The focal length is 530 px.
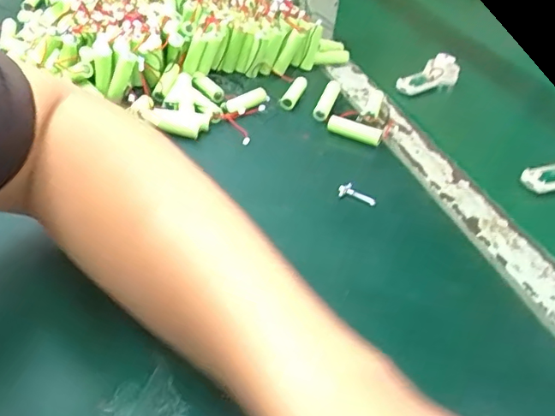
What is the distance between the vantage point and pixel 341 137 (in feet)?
1.63

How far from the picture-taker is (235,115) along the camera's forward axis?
480 mm

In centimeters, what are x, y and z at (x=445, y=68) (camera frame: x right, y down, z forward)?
(20.2, -16.7, 63.3)

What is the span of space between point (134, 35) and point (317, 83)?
0.640 ft

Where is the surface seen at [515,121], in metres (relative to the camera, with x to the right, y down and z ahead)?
(0.465, -0.170, 1.032)

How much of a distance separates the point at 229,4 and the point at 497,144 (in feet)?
2.41

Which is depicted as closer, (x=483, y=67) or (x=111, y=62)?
(x=111, y=62)

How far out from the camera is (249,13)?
60.2 cm

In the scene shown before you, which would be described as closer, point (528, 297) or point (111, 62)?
point (528, 297)

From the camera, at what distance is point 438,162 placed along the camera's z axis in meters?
0.48

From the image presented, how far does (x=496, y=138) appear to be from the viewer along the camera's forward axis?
109.5 cm

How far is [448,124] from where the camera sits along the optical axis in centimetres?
109.2

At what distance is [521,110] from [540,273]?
0.73 meters

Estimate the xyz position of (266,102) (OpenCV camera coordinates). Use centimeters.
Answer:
(-1.0, -10.3, 51.4)

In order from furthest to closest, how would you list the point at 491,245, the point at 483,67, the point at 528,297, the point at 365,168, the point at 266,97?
the point at 483,67 → the point at 266,97 → the point at 365,168 → the point at 491,245 → the point at 528,297

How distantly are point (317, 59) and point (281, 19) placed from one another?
0.217ft

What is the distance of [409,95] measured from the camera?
2.056 ft

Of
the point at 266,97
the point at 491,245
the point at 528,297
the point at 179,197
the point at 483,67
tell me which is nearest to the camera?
the point at 179,197

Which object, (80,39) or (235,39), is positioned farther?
(235,39)

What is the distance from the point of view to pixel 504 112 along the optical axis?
1021mm

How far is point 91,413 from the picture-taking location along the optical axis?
0.832 ft

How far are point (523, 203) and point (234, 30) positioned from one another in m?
0.38

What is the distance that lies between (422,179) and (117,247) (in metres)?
0.29
